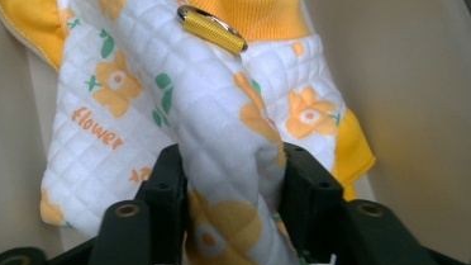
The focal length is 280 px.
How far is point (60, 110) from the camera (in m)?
0.134
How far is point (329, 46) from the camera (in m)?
0.164
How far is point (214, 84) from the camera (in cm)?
6.5
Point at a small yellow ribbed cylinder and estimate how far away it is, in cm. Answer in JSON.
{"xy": [199, 25], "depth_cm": 7.1}
